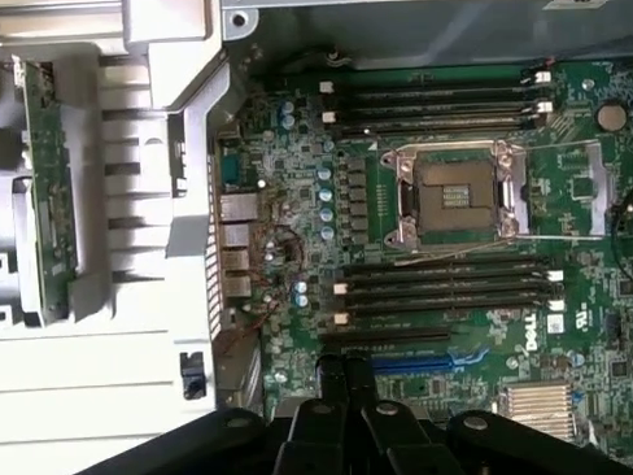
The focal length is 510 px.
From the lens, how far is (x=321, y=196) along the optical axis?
352 millimetres

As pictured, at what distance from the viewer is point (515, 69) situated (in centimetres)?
35.2

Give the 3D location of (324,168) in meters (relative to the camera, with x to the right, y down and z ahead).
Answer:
(0.006, -0.049, 0.359)

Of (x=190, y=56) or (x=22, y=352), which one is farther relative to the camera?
(x=22, y=352)

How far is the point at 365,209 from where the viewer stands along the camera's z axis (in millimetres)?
357

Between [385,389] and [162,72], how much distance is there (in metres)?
0.265

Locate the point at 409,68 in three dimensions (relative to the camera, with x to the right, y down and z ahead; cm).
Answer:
(6.5, -11.9, 35.4)

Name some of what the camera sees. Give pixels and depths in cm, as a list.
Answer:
- ram (48, 195): 31.1 cm

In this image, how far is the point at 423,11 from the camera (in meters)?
0.229

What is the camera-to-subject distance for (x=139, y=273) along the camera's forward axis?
38.0 centimetres

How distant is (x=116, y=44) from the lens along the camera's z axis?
36.9 cm

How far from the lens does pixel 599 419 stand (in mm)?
376

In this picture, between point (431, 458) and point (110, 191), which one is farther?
point (110, 191)

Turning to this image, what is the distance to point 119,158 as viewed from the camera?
0.375 m

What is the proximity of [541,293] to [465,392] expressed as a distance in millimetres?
89

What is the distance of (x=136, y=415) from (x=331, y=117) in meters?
0.263

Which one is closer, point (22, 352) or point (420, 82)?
point (420, 82)

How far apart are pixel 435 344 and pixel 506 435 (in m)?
0.276
